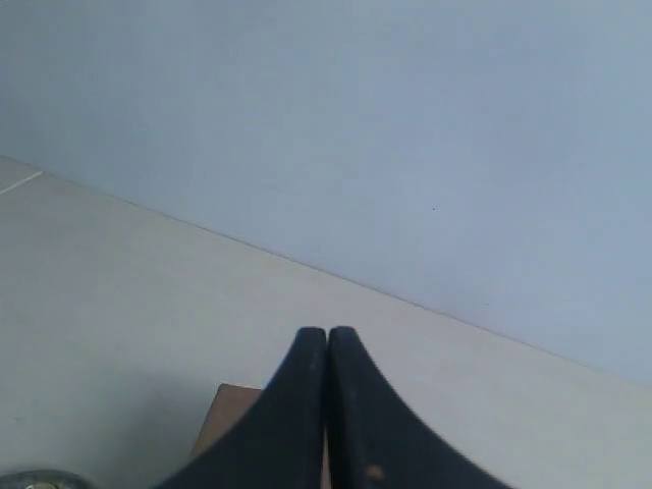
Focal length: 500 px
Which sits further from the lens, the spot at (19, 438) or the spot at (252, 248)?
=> The spot at (252, 248).
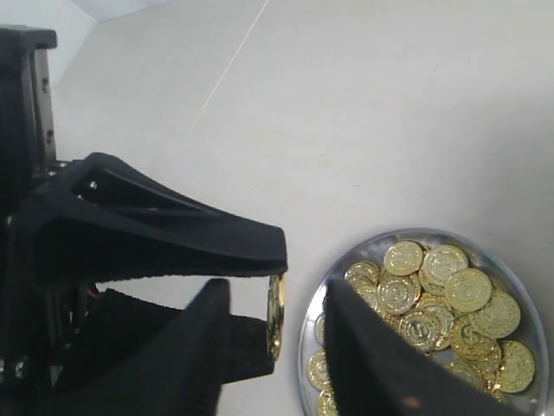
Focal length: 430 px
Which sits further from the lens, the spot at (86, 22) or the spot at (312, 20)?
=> The spot at (86, 22).
